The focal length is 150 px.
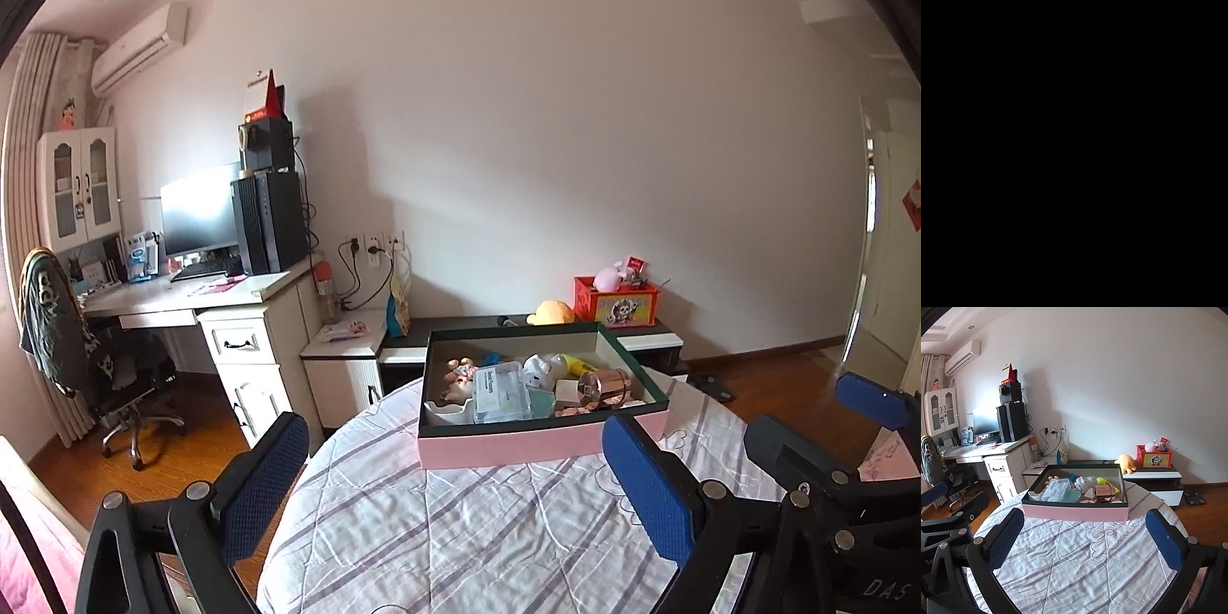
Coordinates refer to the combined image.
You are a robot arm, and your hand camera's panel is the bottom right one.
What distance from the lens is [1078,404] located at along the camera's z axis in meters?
1.36

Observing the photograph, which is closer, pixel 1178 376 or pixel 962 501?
pixel 1178 376

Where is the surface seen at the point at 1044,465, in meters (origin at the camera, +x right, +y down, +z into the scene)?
(-0.284, 0.049, 1.356)

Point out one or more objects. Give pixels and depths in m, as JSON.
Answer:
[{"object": "pink box", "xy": [1074, 513], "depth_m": 0.342}]

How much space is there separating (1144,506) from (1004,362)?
1948 mm

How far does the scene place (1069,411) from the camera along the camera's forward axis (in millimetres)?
1407

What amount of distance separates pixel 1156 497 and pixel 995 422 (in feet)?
5.43

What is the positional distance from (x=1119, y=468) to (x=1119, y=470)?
0.064 ft

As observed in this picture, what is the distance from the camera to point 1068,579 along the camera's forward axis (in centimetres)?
20.1

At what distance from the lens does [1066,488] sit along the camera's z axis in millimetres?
396

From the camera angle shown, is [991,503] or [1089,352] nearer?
[1089,352]

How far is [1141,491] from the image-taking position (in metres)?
0.43

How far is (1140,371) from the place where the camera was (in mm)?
1117

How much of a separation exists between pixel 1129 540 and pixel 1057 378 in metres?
1.48

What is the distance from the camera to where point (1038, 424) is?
1.52 meters

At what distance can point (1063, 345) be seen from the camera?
1.17 meters

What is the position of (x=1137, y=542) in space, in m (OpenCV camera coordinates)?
(0.134, 0.176, 0.255)

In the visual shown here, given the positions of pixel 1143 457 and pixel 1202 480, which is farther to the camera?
pixel 1202 480
